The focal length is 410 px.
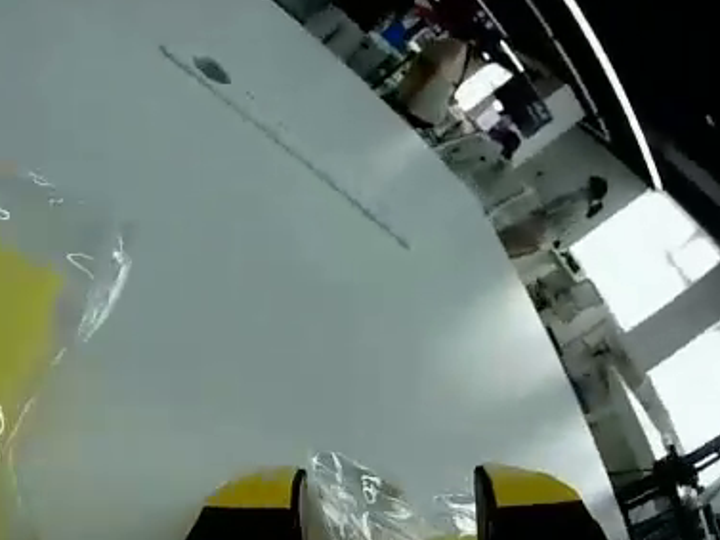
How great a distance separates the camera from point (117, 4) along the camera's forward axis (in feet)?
0.800

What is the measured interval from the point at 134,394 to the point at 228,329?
58 millimetres

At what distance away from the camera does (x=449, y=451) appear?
236 mm

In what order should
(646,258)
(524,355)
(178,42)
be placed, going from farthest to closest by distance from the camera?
(646,258)
(524,355)
(178,42)

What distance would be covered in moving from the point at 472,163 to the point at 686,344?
3.467 metres

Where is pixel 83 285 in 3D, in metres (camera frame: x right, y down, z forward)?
(-0.102, 0.005, 0.124)

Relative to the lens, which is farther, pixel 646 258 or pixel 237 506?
pixel 646 258

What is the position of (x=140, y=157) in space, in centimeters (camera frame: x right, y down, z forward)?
(-11.6, -5.9, 18.4)

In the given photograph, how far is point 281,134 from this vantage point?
13.27 inches

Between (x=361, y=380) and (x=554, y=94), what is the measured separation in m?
6.811

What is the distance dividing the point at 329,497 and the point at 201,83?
298 mm

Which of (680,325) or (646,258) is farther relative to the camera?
(646,258)

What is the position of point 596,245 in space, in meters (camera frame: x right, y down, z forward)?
(3.320, -0.374, 5.001)

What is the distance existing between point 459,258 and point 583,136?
693.8 centimetres

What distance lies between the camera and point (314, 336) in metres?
0.212

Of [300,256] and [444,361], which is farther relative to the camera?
[444,361]

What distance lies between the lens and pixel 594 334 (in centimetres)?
435.1

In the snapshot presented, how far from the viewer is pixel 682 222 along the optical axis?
4174mm

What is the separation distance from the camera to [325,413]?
0.596ft

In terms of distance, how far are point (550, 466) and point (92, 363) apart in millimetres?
403

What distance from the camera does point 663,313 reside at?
12.855 feet

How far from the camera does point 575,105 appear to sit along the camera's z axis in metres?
5.583

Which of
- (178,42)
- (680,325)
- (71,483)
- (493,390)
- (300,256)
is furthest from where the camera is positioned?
(680,325)
